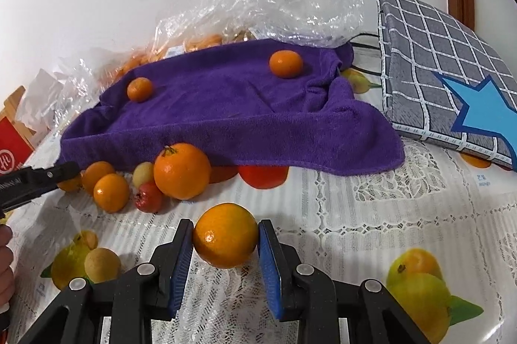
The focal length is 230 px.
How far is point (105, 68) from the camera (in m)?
0.41
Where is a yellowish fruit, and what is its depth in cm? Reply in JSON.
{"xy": [101, 264], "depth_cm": 12.7}
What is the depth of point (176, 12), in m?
0.40
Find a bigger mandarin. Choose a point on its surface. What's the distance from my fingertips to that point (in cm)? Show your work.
Where the fingertips would meet: pixel (227, 230), depth ≈ 12.9 cm
Bigger mandarin: pixel (225, 234), depth ≈ 10.2 cm
Forward = object depth - fingertip depth = 10.2 - 12.9 = -2.7 cm
Right of the fingertips ≈ -0.1 cm
Down from the fingertips ≈ -0.6 cm
Straight-line distance = √(forward² + right² + down²) = √((-2.7)² + (-0.1)² + (-0.6)²) = 2.8 cm
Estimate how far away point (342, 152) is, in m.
0.14
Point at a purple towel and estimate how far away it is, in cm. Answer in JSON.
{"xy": [219, 99], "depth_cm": 25.8}
